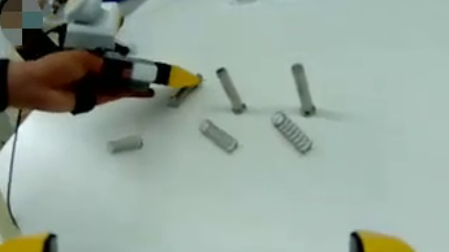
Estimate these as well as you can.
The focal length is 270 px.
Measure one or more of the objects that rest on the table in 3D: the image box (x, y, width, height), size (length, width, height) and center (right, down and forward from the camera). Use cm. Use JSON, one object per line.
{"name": "metal rod", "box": [292, 64, 24, 53], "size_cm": [1.3, 0.8, 5.5], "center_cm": [7.6, -3.0, 25.0]}

